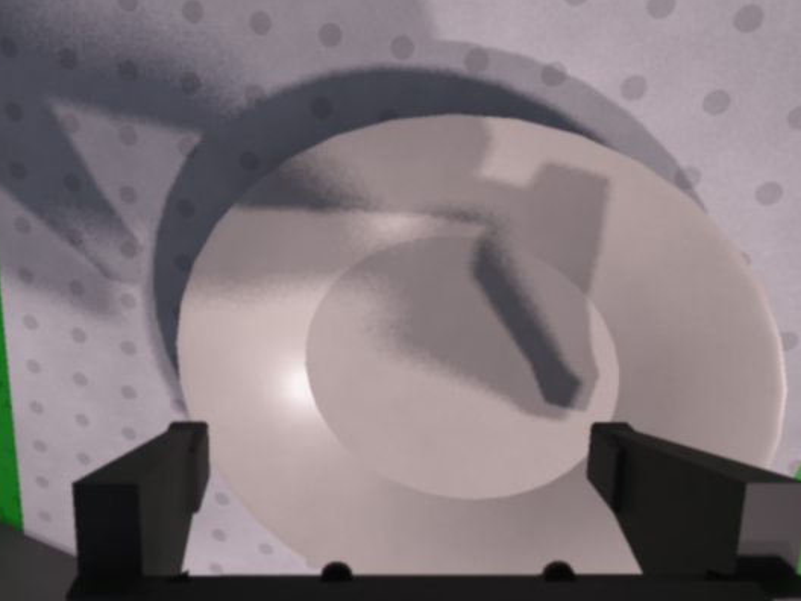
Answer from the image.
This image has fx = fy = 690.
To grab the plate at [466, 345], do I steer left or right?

Right.

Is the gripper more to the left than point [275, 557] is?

No.

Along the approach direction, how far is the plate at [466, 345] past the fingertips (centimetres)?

1.7 cm.

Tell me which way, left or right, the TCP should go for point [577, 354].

Right.

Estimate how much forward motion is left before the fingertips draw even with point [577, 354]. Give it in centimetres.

1.0 cm.

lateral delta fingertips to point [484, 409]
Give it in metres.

0.025 m right.

